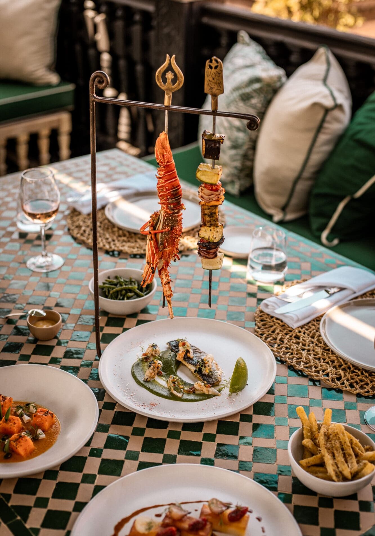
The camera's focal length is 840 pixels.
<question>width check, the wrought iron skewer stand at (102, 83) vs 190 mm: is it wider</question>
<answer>yes</answer>
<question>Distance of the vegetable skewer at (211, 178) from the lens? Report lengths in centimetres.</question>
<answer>roughly 125 cm</answer>
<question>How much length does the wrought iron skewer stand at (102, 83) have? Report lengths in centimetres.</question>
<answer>roughly 39 cm</answer>
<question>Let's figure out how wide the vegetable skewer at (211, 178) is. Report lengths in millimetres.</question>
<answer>roughly 32 mm</answer>
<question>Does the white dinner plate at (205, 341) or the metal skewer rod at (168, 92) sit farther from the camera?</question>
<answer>the white dinner plate</answer>
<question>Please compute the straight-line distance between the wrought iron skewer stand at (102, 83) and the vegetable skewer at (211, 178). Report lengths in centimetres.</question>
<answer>roughly 23 cm</answer>
